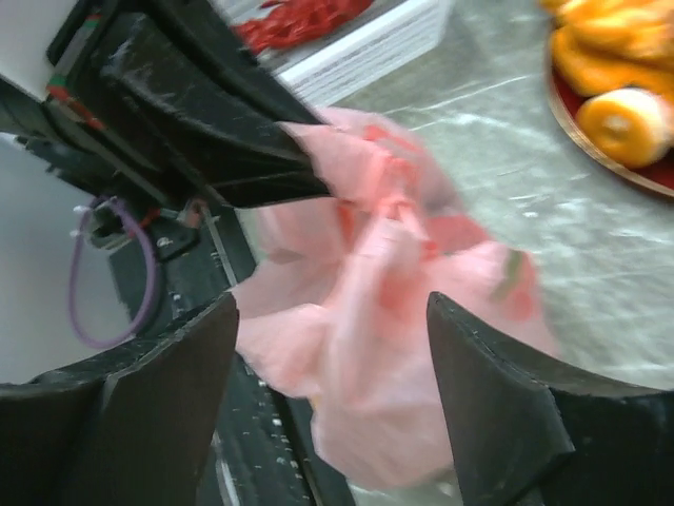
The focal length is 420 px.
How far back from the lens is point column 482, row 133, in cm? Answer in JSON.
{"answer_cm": 41.3}
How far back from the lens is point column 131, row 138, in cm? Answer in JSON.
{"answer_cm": 14.9}
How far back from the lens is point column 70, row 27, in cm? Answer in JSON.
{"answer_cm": 13.3}
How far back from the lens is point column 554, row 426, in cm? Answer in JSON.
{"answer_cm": 5.9}
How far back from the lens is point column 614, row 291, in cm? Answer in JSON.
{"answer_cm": 33.7}
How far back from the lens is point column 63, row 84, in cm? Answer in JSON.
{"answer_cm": 12.4}
